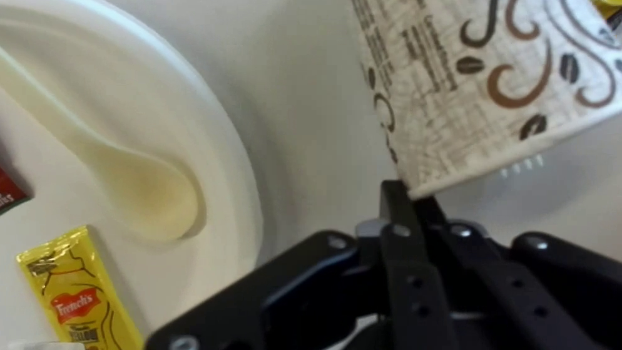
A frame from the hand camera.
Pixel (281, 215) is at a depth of 0.22 m.
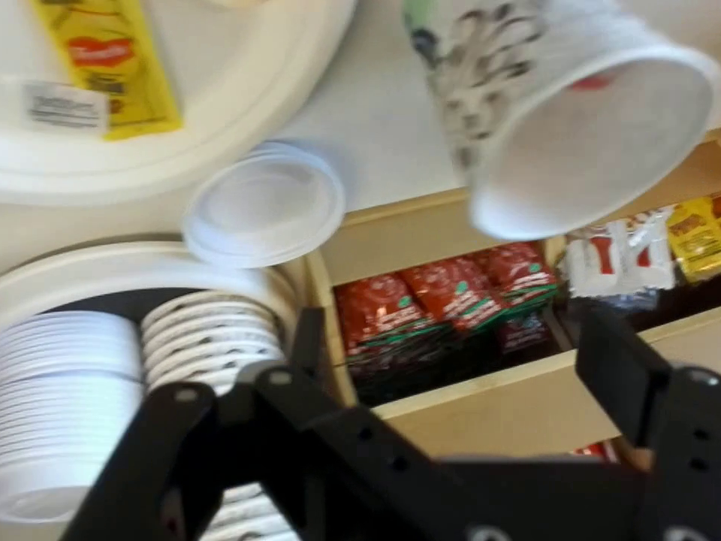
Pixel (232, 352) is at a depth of 0.33 m.
